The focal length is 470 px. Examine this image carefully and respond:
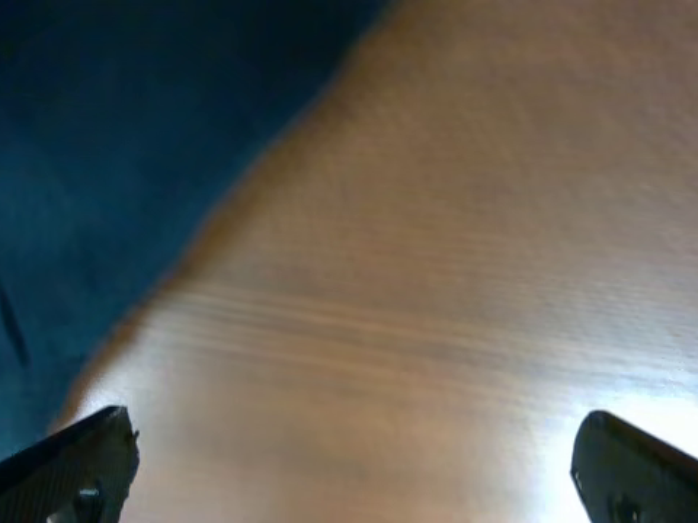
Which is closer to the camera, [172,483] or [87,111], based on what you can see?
[87,111]

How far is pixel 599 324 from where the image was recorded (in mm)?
191

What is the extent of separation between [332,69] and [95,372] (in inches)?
7.80

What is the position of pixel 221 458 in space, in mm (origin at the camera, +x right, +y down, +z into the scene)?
(-67, 103, 248)

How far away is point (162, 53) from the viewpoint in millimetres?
204

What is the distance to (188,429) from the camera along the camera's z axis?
24.8 cm

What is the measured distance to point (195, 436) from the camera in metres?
0.248

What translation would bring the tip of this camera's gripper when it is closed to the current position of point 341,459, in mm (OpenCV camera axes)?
(-5, 63, 137)

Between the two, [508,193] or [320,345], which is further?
[320,345]

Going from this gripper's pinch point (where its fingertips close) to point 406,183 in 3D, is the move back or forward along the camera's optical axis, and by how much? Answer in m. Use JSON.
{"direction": "forward", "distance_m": 0.101}

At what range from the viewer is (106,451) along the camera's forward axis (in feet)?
0.278

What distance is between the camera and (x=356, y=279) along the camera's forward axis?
0.209 m

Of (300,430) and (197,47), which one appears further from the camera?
(300,430)

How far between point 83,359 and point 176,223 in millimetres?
98

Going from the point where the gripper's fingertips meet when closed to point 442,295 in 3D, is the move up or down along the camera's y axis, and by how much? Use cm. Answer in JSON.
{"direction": "up", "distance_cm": 2.0}

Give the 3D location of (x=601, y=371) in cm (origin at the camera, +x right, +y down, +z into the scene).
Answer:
(10.6, 4.6, 19.5)

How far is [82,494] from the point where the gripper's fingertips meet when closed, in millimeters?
48

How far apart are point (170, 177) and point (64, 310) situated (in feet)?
0.319

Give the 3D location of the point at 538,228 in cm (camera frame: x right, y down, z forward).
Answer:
(7.6, -1.3, 18.8)

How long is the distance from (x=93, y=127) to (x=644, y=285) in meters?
0.249

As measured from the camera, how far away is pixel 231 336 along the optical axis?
22.9cm

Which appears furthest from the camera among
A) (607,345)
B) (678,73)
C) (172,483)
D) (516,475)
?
(172,483)

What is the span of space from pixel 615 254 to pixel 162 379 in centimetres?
22.0

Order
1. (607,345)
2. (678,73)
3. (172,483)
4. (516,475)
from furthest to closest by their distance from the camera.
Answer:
(172,483) → (516,475) → (607,345) → (678,73)

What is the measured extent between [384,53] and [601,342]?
0.483 feet

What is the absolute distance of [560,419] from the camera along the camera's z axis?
204 mm

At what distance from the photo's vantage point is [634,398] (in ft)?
0.639
